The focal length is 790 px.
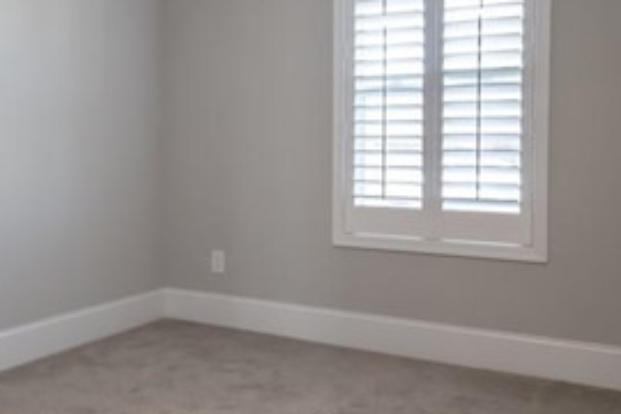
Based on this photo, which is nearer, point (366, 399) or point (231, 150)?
point (366, 399)

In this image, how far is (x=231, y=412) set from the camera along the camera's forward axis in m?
3.22

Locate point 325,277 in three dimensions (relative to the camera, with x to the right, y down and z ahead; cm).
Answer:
(6, 38, 443)

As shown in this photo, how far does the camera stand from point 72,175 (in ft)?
13.5

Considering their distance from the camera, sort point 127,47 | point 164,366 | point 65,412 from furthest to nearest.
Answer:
point 127,47, point 164,366, point 65,412

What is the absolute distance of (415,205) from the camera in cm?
416

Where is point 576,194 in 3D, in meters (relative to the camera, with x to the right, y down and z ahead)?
(1.16, -0.07, 3.89)

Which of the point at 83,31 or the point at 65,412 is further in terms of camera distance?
the point at 83,31

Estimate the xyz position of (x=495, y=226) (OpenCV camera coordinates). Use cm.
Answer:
(85, 9, 402)

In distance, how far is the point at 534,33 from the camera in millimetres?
3867

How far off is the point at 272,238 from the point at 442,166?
105cm

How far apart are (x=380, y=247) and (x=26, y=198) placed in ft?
6.05

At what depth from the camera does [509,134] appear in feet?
12.9

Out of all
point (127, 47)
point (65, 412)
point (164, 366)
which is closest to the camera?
point (65, 412)

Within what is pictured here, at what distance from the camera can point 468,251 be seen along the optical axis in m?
4.08

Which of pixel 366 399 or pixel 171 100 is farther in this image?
pixel 171 100

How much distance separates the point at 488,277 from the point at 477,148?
623 millimetres

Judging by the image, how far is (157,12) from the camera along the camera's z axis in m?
4.73

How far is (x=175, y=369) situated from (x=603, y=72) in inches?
92.9

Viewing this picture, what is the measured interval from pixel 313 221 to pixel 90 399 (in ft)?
5.45

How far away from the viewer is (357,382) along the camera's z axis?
146 inches

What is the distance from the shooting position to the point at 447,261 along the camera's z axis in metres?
4.15

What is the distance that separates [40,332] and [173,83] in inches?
69.0
